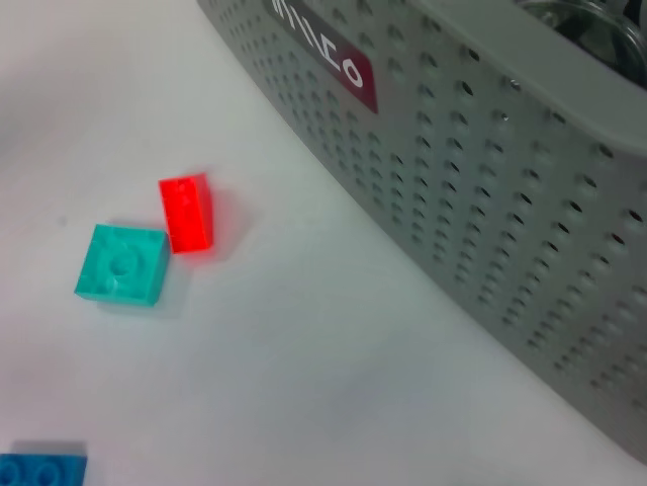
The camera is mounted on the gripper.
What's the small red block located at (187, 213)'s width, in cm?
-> 2.2cm
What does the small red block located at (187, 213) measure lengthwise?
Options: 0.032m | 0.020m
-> 0.032m
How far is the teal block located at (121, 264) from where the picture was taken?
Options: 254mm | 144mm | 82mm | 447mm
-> 254mm
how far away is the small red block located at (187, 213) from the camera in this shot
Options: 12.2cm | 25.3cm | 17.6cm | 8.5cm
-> 25.3cm
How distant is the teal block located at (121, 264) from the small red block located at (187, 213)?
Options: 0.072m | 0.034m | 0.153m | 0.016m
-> 0.034m
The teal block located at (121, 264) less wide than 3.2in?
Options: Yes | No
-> Yes
